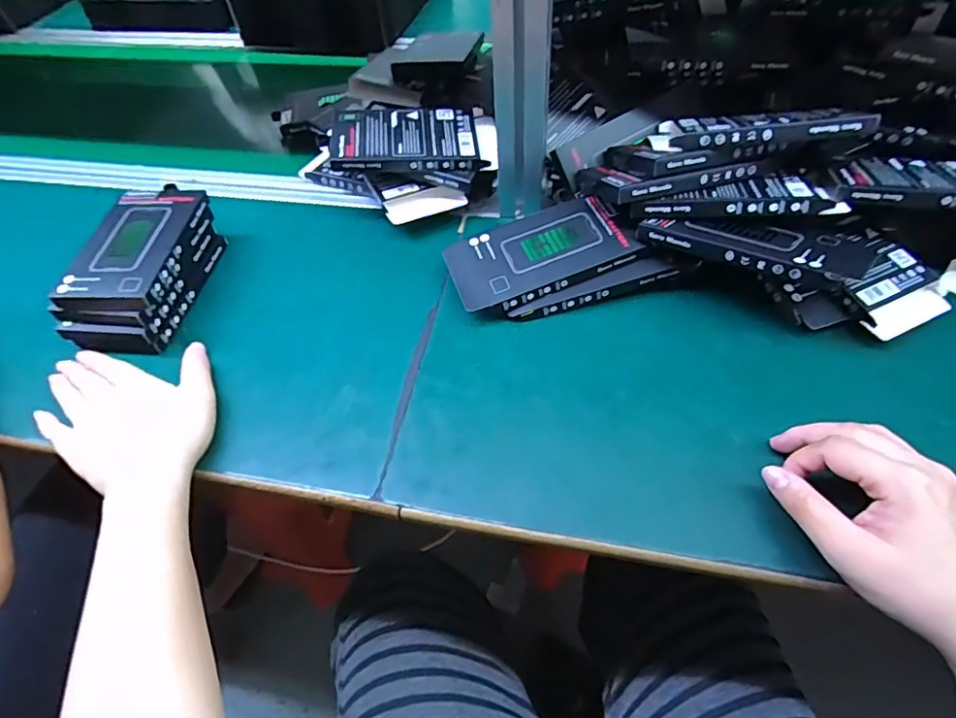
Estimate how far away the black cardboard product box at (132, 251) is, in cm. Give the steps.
Endpoints: (53, 303), (203, 191)
Physical size ≈ 15.9 cm
Apparent size = √((203 - 53)² + (303 - 191)²) = 187 px
Focal length ≈ 540 px
Depth = focal length × physical size / apparent size = 540 × 15.9 / 187 = 45.9 cm
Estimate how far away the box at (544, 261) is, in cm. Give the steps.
Endpoints: (460, 300), (633, 236)
Physical size ≈ 15.5 cm
Apparent size = √((633 - 460)² + (300 - 236)²) = 184 px
Depth = focal length × physical size / apparent size = 540 × 15.5 / 184 = 45.5 cm
